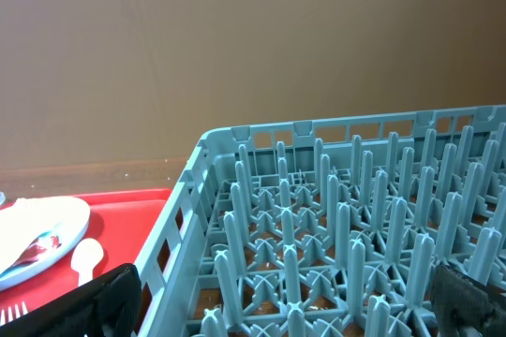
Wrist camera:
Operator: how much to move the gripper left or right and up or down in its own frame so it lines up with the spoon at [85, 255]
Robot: 241 mm to the left; 174 mm down.
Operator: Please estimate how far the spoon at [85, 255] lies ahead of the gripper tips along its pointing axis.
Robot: 211 mm.
